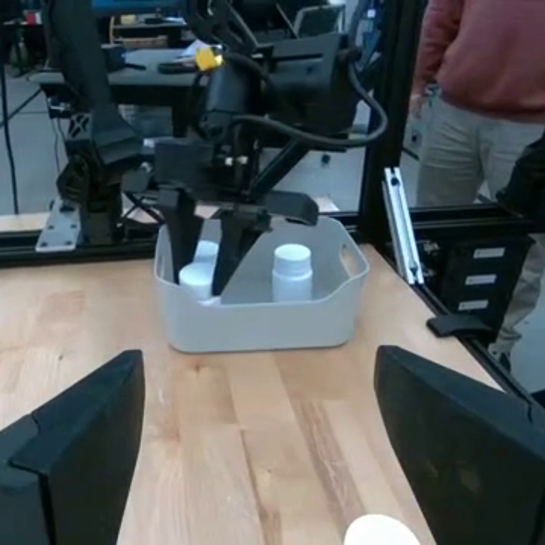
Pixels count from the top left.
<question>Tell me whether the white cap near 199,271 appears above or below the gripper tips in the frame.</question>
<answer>above</answer>
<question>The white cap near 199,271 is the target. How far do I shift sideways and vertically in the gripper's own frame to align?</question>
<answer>2.3 cm to the left, 9.7 cm down</answer>
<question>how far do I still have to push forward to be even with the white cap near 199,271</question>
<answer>34.1 cm</answer>
